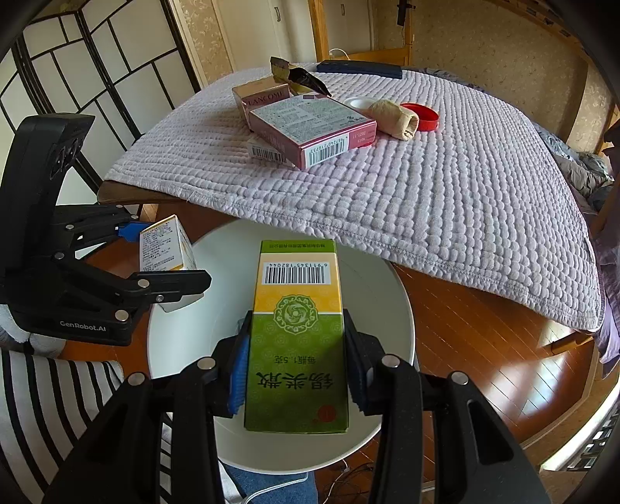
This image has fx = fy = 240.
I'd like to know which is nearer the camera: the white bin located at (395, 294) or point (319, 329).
point (319, 329)

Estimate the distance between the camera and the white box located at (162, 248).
15.3 cm

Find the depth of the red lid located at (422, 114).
21.2 cm

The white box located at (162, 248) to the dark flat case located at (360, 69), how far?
42.9 cm

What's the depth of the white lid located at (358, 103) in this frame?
22.7 cm

